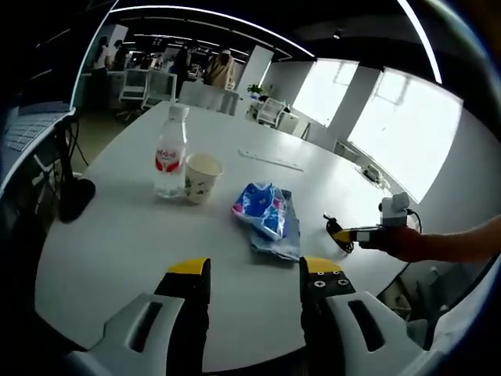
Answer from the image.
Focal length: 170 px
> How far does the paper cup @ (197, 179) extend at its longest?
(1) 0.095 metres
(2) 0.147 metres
1
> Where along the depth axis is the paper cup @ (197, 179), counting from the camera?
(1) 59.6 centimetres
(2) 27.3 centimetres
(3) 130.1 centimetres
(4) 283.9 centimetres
2
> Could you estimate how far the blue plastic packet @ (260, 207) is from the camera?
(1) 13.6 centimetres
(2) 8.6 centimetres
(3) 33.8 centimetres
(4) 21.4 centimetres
3
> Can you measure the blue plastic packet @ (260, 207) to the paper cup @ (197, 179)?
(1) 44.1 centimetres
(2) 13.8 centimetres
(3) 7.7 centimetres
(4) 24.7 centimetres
2
